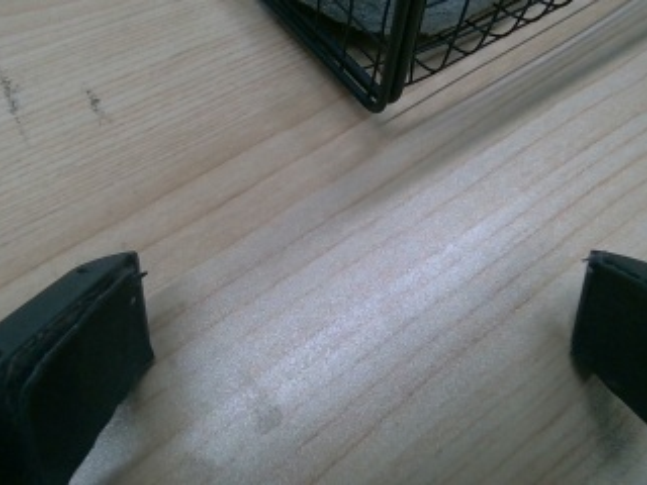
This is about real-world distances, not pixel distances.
pixel (176, 205) to pixel (449, 47) straight line	3.6 inches
distance camera to pixel (176, 205)	4.4 inches
viewer distance to pixel (451, 142)	4.8 inches
distance from camera to pixel (241, 142)	4.8 inches
pixel (637, 255) camera distance	4.3 inches
pixel (284, 81) observed depth	5.2 inches
